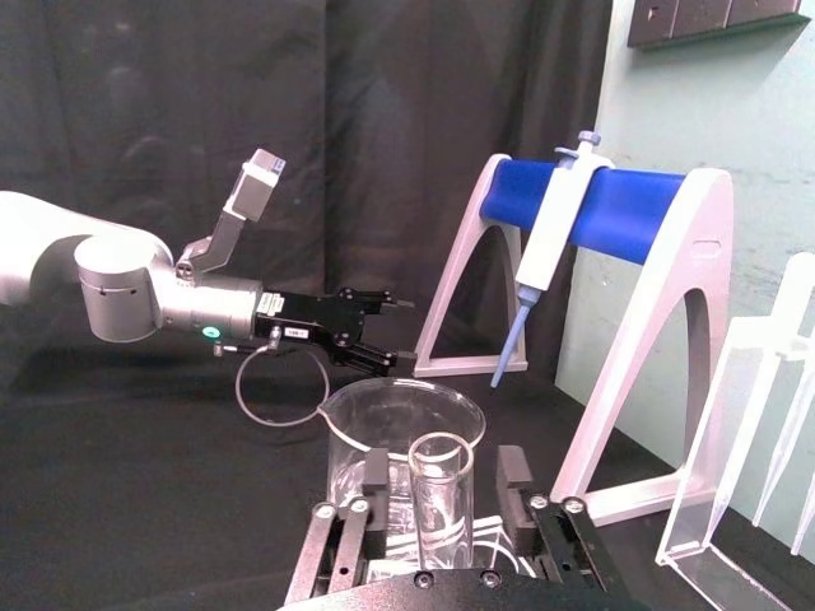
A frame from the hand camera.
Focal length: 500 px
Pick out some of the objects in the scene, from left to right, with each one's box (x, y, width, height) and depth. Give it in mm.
clear glass beaker: [321, 378, 164, 157], 337 mm
white pipette: [704, 252, 111, 292], 293 mm

